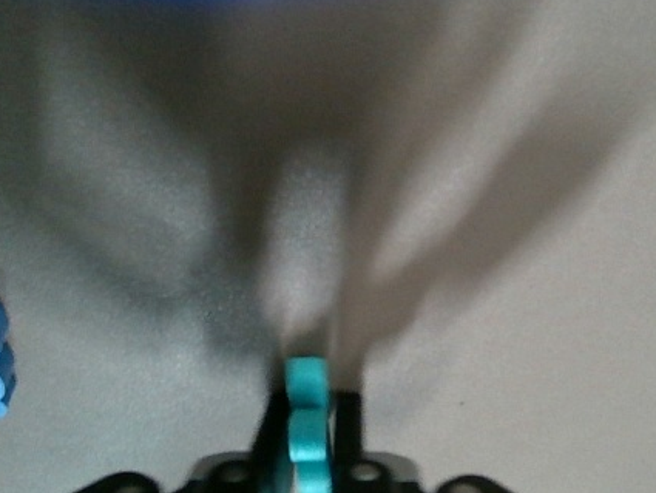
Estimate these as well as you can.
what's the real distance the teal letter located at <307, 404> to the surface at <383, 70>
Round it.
Close to 8 cm.
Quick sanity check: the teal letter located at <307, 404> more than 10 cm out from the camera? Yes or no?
yes
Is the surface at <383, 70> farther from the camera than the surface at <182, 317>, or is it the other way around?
The surface at <182, 317> is more distant.
